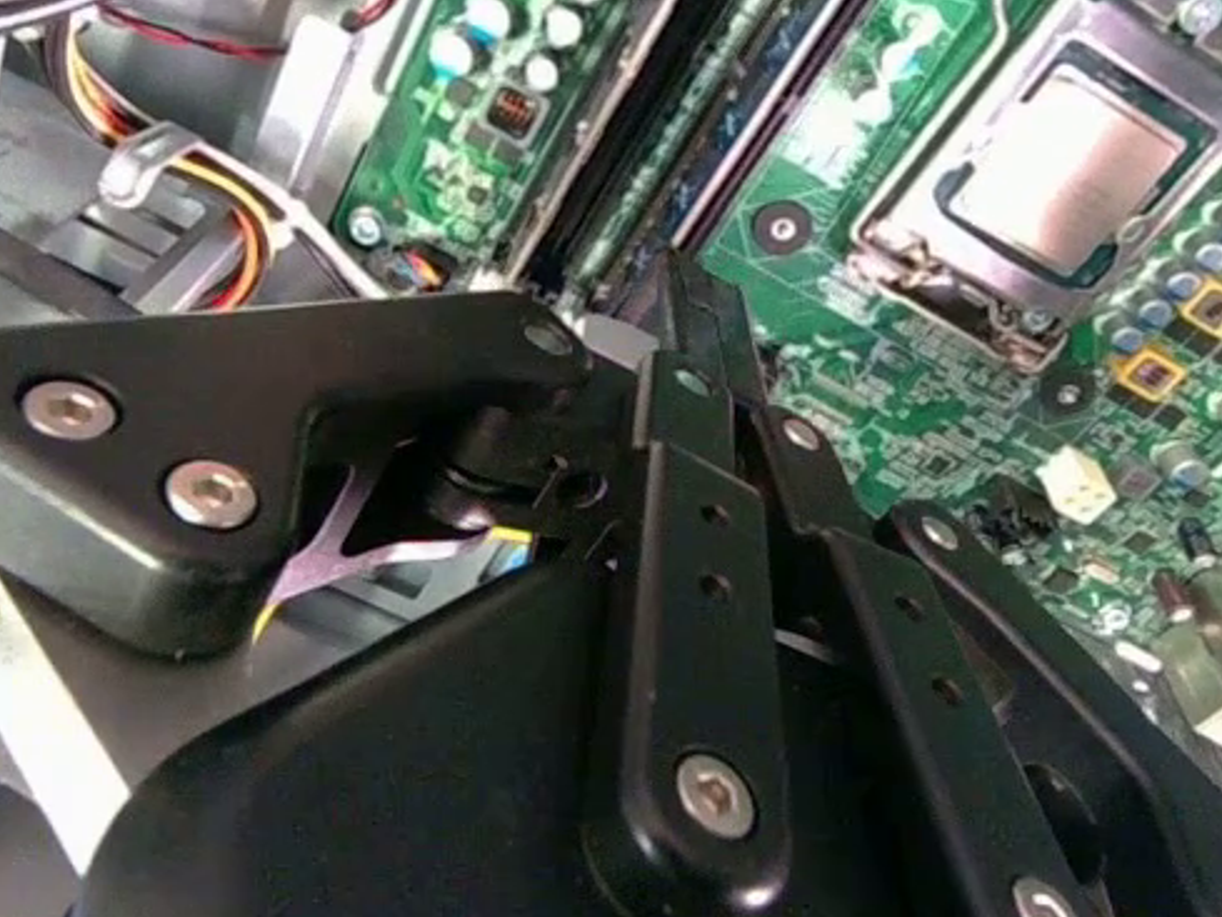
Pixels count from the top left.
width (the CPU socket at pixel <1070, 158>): 66 millimeters
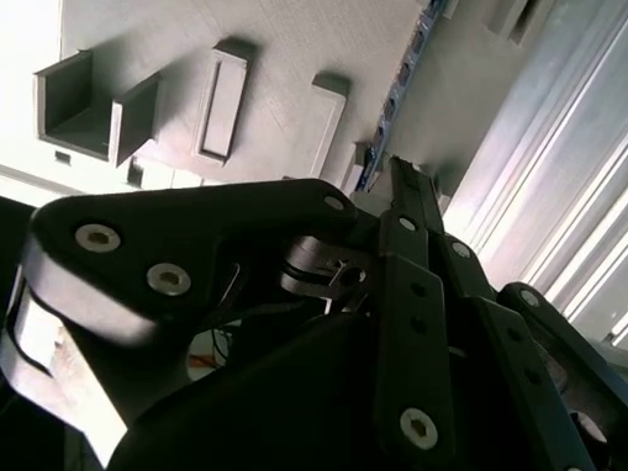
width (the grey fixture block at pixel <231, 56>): 17 millimeters
